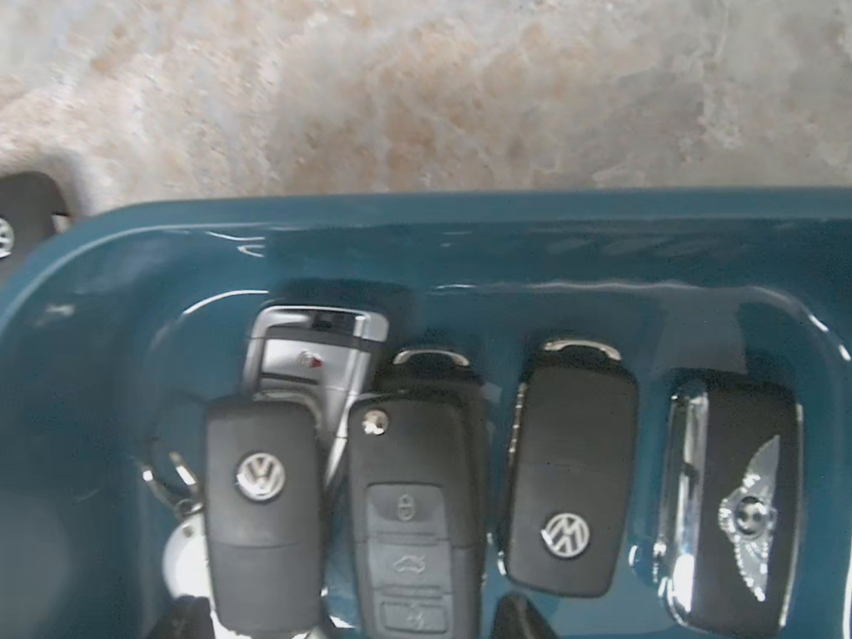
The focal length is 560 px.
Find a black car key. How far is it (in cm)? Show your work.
Pixel: (573, 437)
Endpoints: (509, 462), (632, 472)
Size in the image = √((632 - 509)² + (472 - 462)²) = 123 px
Physical size ≈ 3.4 cm
Distance = focal length × physical size / size in the image = 560 × 3.4 / 123 = 15.5 cm
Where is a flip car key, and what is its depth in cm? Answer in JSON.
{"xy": [729, 513], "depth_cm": 15.4}
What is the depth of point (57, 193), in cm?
17.9
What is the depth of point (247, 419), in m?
0.152
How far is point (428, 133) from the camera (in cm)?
17.8
